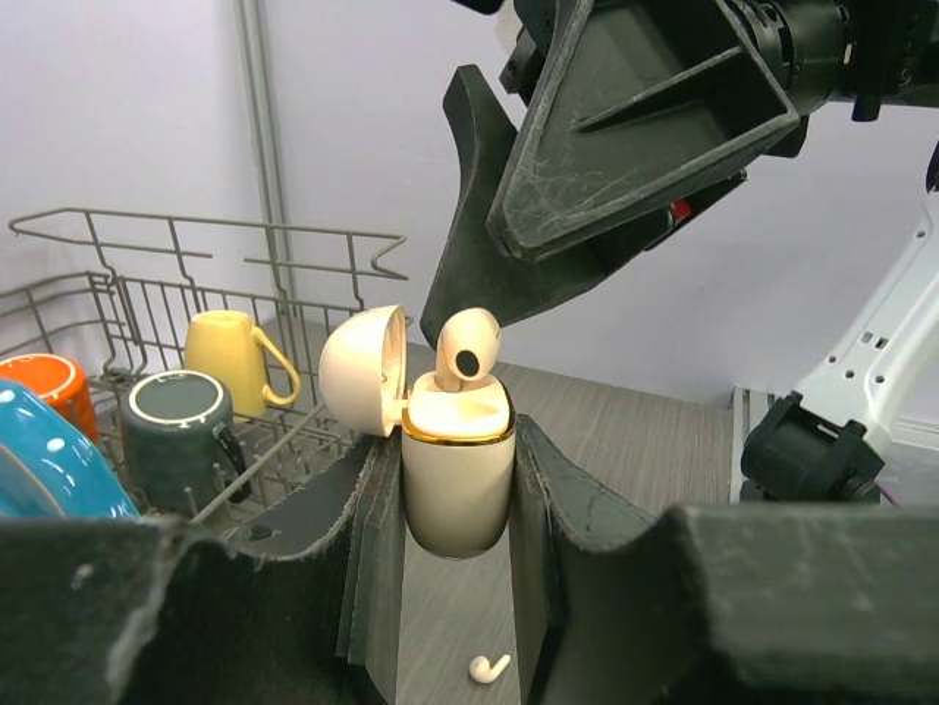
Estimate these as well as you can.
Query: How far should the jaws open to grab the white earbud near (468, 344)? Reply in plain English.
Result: The white earbud near (468, 344) is roughly 13 mm across.
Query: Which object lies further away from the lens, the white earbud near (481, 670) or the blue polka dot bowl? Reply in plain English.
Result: Between the white earbud near (481, 670) and the blue polka dot bowl, the object deeper in the scene is the white earbud.
